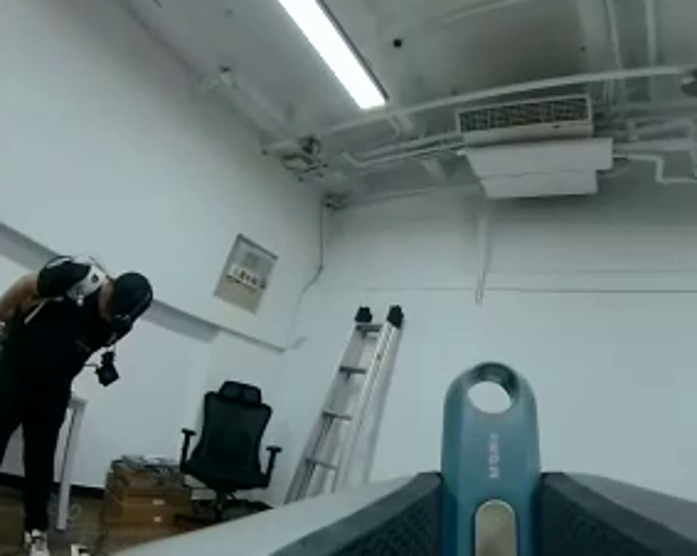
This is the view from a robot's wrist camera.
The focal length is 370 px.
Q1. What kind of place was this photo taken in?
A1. It is an indoor room with white walls and exposed pipes along the ceiling.

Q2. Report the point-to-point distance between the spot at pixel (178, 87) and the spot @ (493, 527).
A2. Roughly 10.0 ft

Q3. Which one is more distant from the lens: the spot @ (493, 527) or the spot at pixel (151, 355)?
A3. The spot at pixel (151, 355)

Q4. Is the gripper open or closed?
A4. It looks closed around the blue-green object between its dark fingers.

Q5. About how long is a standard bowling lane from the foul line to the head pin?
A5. It is about 18.3 metres, or 60 feet, long.

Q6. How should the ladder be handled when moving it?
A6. Hold it firmly by its side rails and keep it balanced so it doesn't tip or hit anything.

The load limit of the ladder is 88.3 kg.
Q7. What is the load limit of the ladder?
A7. 88.3 kg

